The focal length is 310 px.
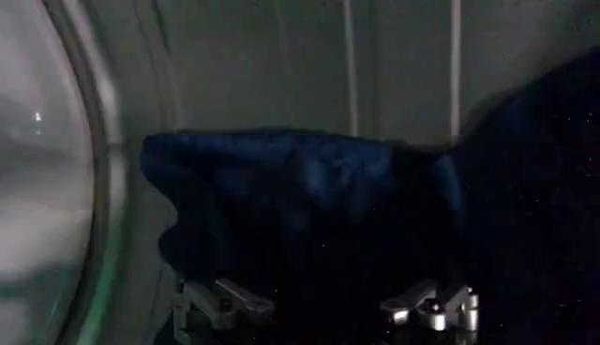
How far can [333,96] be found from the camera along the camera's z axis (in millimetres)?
199

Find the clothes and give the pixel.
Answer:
[309, 188]
